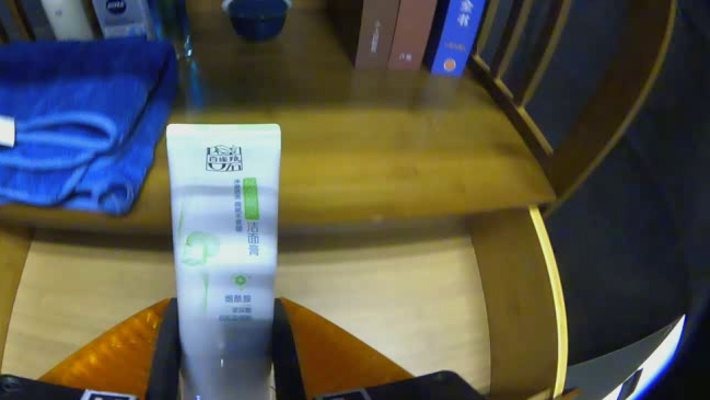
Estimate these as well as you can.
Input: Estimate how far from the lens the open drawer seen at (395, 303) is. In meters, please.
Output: approx. 0.340 m
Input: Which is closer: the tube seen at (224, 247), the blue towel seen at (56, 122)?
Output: the tube
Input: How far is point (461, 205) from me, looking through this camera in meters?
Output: approx. 0.263 m
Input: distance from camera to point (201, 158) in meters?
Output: approx. 0.110 m
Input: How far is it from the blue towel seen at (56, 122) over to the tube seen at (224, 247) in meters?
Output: approx. 0.171 m
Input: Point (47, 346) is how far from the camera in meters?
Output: approx. 0.222 m
